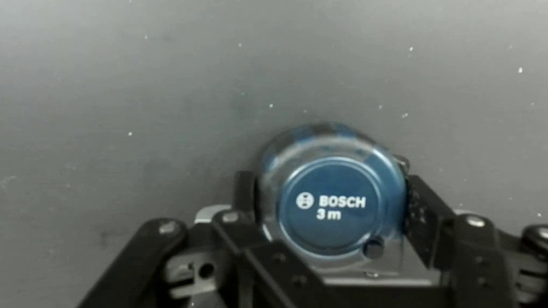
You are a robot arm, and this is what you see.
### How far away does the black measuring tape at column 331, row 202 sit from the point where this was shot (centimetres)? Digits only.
15

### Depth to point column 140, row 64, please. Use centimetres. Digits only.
17

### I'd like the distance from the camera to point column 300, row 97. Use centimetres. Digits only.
18

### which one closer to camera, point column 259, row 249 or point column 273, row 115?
point column 259, row 249

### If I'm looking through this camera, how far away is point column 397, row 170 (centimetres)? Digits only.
15

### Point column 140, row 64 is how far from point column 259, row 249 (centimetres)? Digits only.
11

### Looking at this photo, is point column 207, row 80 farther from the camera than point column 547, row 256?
Yes

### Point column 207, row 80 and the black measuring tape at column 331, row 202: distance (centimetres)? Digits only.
8

